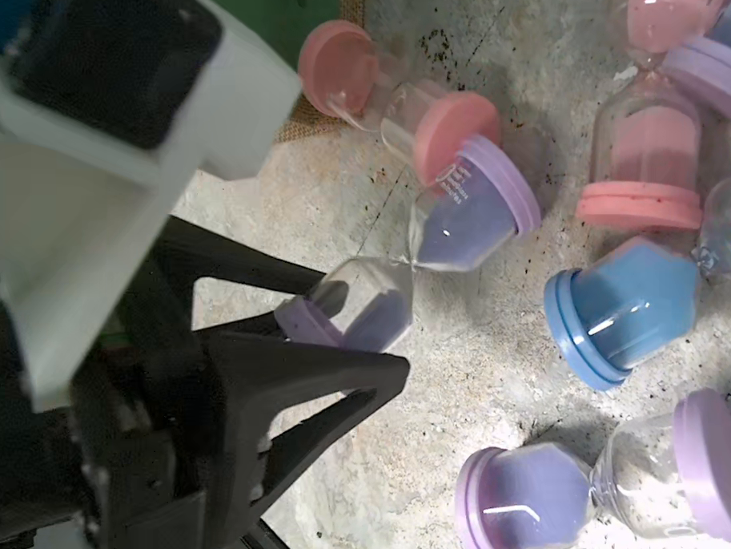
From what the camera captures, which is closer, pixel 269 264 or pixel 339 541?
pixel 269 264

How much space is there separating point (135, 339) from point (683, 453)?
15.2cm

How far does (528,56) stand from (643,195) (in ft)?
0.34

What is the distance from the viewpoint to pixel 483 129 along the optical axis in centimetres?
22.8

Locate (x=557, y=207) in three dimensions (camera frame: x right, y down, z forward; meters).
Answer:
(0.084, -0.027, 0.224)

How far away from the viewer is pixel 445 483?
259 millimetres

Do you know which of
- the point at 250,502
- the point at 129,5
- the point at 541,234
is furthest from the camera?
the point at 541,234

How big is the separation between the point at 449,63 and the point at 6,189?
199 millimetres

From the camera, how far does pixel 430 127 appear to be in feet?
0.73

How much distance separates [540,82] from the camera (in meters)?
0.23

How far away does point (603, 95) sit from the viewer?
0.693 feet

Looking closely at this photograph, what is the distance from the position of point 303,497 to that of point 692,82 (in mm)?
295

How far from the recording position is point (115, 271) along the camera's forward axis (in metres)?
0.14

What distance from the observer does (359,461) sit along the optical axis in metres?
0.31

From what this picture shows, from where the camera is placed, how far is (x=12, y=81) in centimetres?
11.7

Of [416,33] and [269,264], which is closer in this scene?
[269,264]

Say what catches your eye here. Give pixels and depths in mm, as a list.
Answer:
- lone lilac hourglass (606, 484): 163 mm

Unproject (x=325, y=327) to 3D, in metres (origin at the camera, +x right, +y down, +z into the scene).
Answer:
(-0.012, 0.020, 0.220)
